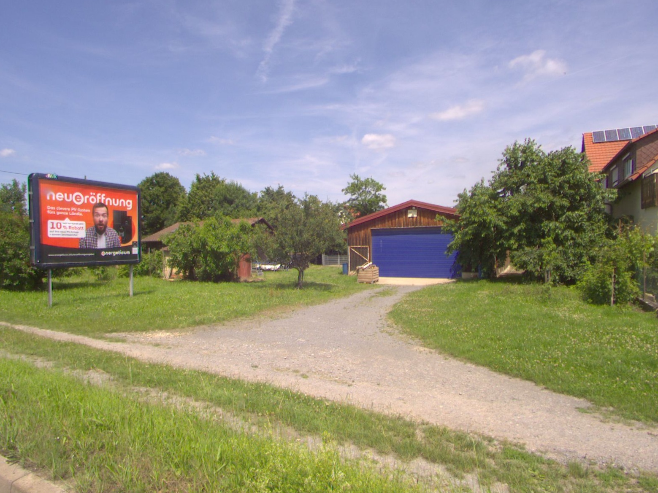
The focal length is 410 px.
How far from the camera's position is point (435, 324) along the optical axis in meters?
10.1

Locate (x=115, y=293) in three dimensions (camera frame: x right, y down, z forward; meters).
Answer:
(-8.71, 1.86, 16.39)

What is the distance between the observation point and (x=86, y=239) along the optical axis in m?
13.6

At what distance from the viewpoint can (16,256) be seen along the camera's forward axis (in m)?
17.1

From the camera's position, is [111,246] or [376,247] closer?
[111,246]

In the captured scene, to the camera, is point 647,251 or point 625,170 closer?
point 647,251

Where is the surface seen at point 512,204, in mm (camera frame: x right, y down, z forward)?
(8659, -1904, 20282)

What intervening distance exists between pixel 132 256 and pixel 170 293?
2.03 meters

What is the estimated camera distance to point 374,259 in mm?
29237

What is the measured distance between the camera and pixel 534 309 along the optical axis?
40.3 feet

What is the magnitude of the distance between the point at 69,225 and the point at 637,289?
1740 cm

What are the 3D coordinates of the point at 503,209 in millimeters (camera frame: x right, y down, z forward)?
(8583, -1758, 21157)

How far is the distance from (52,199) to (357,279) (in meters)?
17.2

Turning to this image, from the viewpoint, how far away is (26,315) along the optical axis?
11.1 meters

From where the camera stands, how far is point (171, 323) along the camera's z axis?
34.8 feet

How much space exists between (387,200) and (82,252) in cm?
5044

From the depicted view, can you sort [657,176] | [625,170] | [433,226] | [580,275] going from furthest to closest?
[433,226], [625,170], [580,275], [657,176]

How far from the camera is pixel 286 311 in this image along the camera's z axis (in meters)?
13.6

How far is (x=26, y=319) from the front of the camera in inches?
423

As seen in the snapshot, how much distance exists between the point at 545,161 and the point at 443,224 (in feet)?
17.6

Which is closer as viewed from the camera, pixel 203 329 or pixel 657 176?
pixel 203 329

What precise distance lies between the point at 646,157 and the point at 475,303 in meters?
11.7

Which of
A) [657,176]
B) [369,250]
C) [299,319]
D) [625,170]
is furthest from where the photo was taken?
[369,250]
